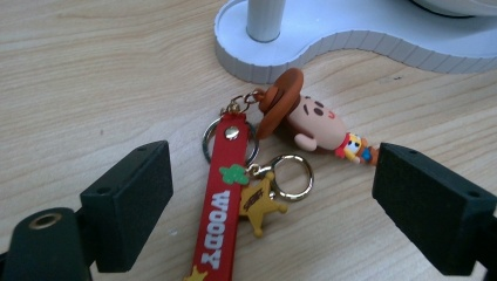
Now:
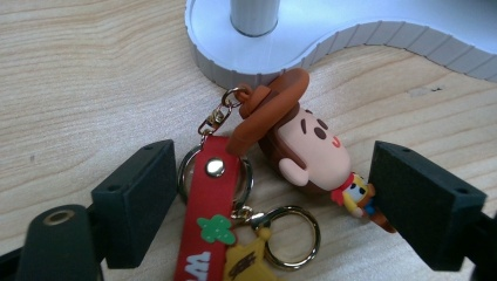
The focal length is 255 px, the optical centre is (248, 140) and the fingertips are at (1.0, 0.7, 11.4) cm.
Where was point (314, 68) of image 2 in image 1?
[308, 66]
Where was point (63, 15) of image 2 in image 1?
[119, 33]
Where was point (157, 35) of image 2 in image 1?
[190, 45]
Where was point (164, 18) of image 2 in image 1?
[195, 33]
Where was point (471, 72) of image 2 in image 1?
[421, 65]
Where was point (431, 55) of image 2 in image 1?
[391, 54]
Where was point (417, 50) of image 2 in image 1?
[381, 52]
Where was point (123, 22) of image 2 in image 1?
[164, 37]
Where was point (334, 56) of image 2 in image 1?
[322, 57]
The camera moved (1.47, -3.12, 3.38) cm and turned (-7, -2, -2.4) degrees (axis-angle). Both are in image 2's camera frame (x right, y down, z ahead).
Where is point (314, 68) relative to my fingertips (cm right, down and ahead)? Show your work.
Match in image 1: (308, 66)
Lens distortion: small
Corrected for the turn = (308, 66) rotated by (7, 2, 2.4) degrees = (324, 33)
Shift in y = 33 - 68 = -35 px
Pixels from centre = 33 - 140 = -107 px
Depth = (focal length · move down - pixels from centre · move ahead) / shift = (255 · (-3.12) - (-107) · 3.38) / (-35) = (-795.6 - (-361.66)) / (-35) = -433.94 / (-35) = 12.4 cm
Right of the camera = (x - centre x) · depth / focal length = (314 - 248) · 12.4 / 255 = 3.2 cm
Down from the camera = (y - centre y) · depth / focal length = (68 - 140) · 12.4 / 255 = -3.5 cm
From the fingertips = (right, down, depth) - fingertips = (3.2, -3.5, 12.4) - (1.0, 0.7, 11.4) = (2.2, -4.2, 1.0) cm
Is that point where the fingertips would close? no
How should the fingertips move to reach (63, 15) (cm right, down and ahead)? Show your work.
Match in image 1: (119, 33)
Lens distortion: small
Corrected for the turn = (119, 33) rotated by (7, 2, 2.4) degrees = (128, -9)
Shift in x = 128 - 63 = 65 px
Pixels from centre = 128 - 248 = -120 px
Depth = (focal length · move right - pixels from centre · move ahead) / shift = (255 · 1.47 - (-120) · 3.38) / 65 = (374.85 - (-405.6)) / 65 = 780.45 / 65 = 12.0 cm
Right of the camera ≈ -8.8 cm
Down from the camera ≈ -6.0 cm
From the fingertips = (right, down, depth) - fingertips = (-8.8, -6.0, 12.0) - (1.0, 0.7, 11.4) = (-9.8, -6.7, 0.6) cm
Is that point where the fingertips would close? no
